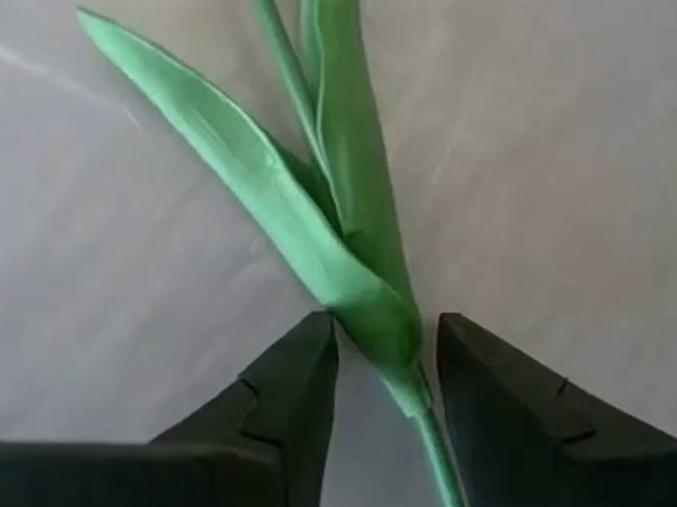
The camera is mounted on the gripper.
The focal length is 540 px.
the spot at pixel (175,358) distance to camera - 3.8 inches.
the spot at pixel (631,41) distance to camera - 4.4 inches.
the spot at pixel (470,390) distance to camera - 3.3 inches.
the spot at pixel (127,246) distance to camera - 3.8 inches.
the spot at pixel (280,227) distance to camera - 3.8 inches.
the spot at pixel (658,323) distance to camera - 4.2 inches.
